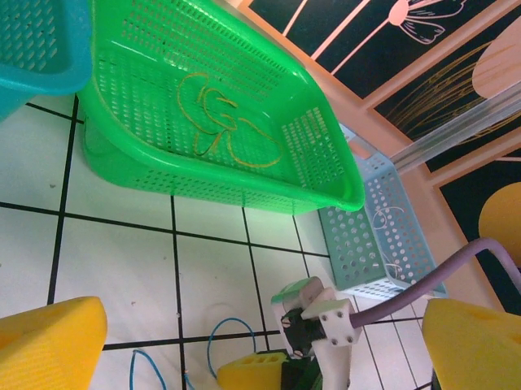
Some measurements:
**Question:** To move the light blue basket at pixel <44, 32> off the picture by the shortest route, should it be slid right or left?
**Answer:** left

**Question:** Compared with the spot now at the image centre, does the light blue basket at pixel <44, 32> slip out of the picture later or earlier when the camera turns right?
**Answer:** earlier

